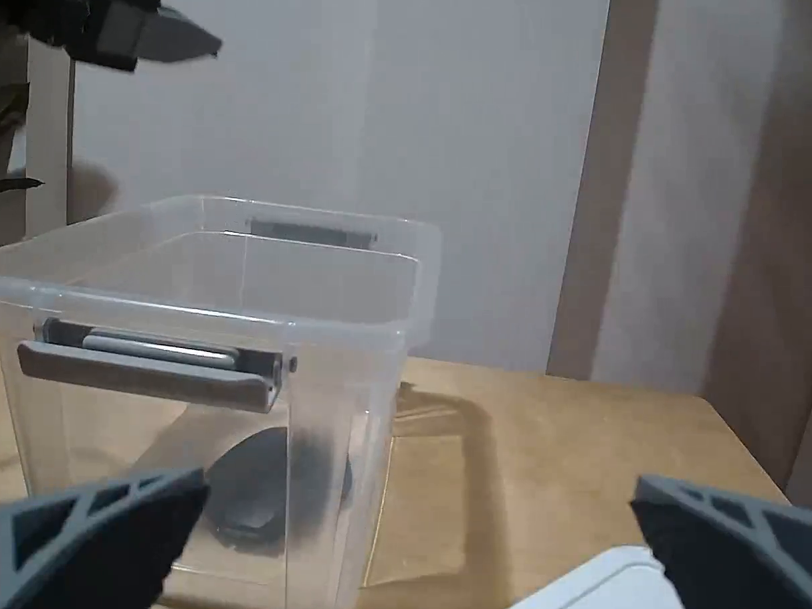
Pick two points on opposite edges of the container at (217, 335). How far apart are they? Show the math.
Real size: about 16.5 cm
Edges: (4, 377), (390, 424)
Size in pixels = sqrt((390 - 4)^2 + (424 - 377)^2) = 389 px
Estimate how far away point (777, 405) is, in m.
1.76
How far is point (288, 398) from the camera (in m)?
0.25
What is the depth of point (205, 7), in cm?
157.4
